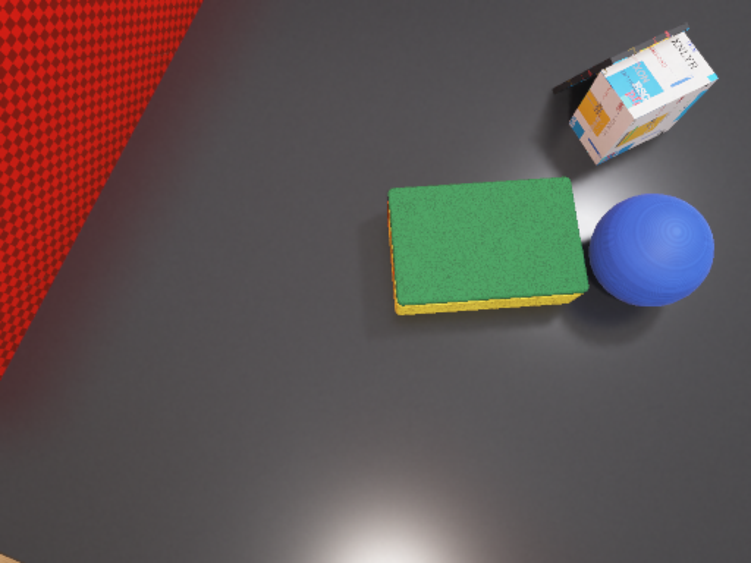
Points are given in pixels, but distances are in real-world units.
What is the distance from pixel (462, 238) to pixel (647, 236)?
10 centimetres
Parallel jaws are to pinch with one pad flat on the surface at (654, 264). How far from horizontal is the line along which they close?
53°
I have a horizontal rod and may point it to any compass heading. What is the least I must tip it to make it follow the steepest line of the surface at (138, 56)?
90°
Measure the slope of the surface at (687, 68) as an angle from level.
0°
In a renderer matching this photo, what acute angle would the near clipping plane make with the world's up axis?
75°
